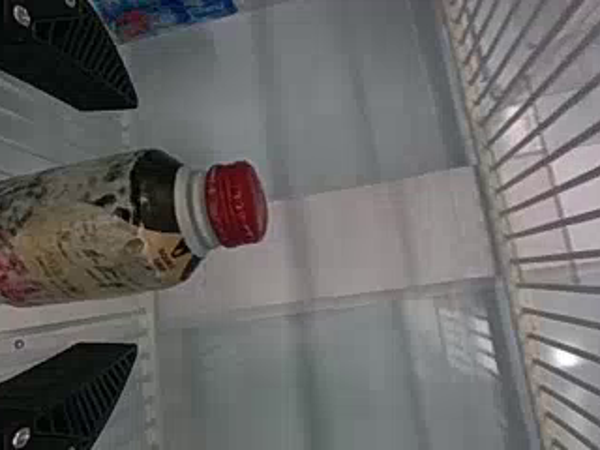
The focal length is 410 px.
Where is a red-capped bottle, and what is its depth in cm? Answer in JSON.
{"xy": [70, 229], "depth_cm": 17.0}
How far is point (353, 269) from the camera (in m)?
0.31
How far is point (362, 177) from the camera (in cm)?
33.4
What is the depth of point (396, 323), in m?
0.32
